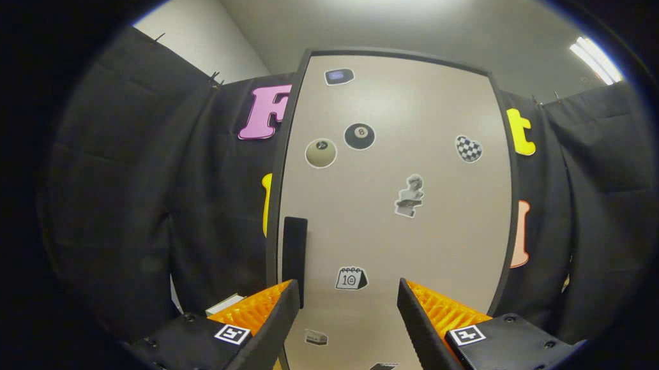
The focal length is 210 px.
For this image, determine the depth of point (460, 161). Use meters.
Looks like 0.244 m.
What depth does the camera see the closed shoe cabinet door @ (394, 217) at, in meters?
About 0.243 m.
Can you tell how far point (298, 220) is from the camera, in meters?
Depth: 0.236 m.
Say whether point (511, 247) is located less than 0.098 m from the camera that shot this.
Nope.
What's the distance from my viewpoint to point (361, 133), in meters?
0.259 m.
